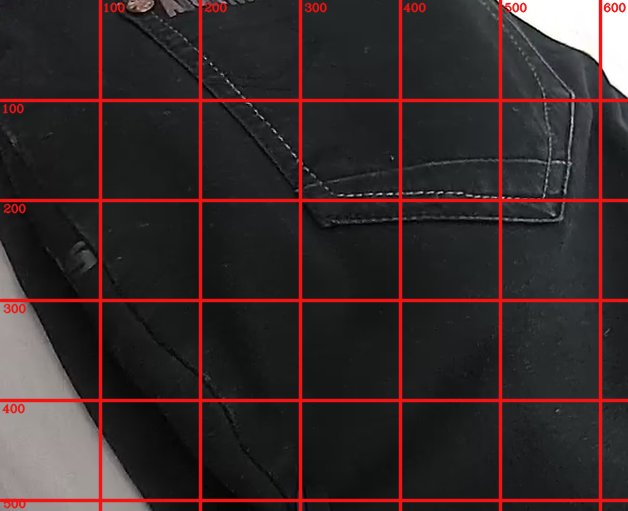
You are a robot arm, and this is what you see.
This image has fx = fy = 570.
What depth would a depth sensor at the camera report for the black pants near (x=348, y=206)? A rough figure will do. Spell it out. seventeen centimetres
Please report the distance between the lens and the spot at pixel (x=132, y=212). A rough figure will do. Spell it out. sixteen centimetres
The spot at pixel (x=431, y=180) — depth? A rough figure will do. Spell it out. eighteen centimetres
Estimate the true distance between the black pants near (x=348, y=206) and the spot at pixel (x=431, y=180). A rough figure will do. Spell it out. three centimetres
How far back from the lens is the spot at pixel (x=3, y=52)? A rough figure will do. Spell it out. eighteen centimetres
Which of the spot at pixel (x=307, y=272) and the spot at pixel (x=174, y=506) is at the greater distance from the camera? the spot at pixel (x=307, y=272)
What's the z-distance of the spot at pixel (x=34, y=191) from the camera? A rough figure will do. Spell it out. sixteen centimetres
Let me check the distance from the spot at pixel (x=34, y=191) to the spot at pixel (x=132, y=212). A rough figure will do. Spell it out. four centimetres
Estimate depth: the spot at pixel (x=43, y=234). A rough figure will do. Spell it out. sixteen centimetres
